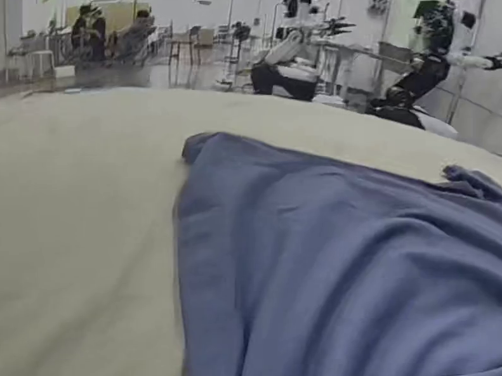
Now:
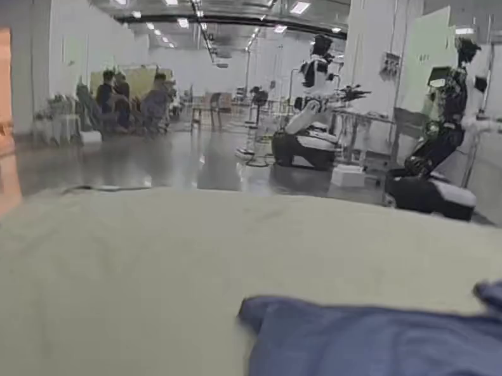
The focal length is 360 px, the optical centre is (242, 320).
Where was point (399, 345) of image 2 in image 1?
[355, 185]
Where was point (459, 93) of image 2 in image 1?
[446, 27]
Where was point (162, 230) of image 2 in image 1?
[117, 112]
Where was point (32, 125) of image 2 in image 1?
[4, 63]
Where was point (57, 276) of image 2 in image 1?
[2, 148]
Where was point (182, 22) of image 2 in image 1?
out of view
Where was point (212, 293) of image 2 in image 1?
[156, 148]
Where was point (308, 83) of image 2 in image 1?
[290, 14]
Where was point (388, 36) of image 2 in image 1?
out of view
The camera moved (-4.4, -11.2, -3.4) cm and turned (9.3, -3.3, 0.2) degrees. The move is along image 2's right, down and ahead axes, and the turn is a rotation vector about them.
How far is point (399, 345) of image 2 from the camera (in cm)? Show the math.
In image 1: (355, 185)
Lens distortion: too large to triangulate
Depth by eye ≈ 38.9 cm
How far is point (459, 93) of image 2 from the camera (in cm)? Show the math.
In image 1: (446, 27)
Lens distortion: too large to triangulate
Depth by eye ≈ 194.6 cm
